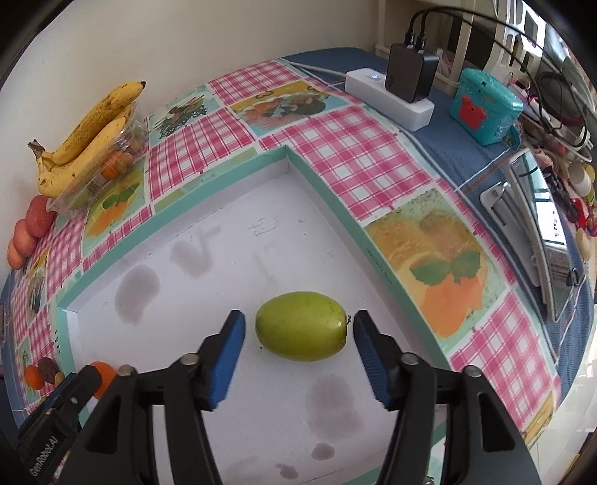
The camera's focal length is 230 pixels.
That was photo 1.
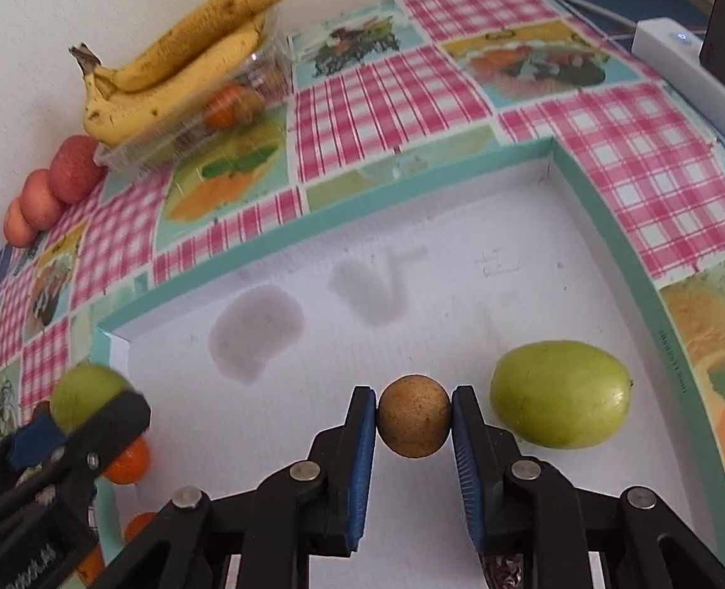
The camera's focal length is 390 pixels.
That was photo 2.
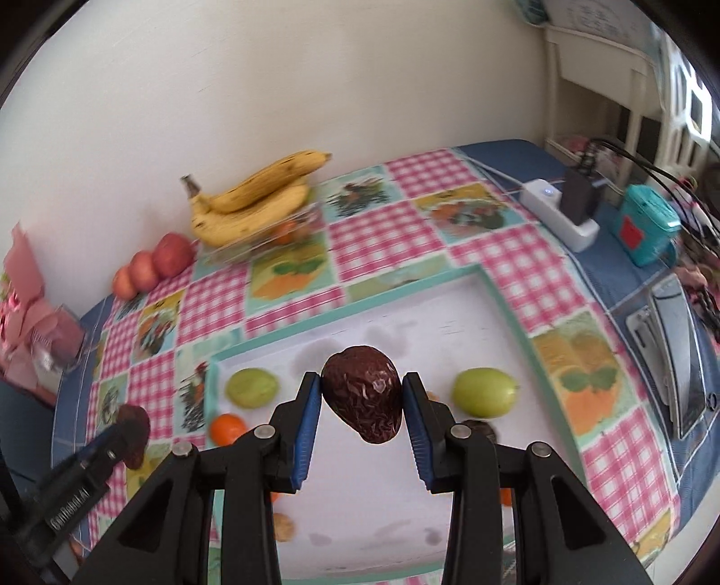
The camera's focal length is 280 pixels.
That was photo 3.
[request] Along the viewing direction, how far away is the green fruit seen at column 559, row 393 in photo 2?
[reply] 4.2 inches.
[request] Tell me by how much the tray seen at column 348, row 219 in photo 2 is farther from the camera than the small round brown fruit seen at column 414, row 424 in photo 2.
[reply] 3.1 inches.
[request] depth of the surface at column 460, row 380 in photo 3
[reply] 7.4 inches.
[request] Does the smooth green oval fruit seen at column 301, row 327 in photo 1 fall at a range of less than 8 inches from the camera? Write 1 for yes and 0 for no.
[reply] 1
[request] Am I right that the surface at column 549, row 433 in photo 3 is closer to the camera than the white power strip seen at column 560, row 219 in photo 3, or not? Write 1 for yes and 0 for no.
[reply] 1
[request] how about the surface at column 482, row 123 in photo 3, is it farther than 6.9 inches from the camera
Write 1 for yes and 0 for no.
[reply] 1
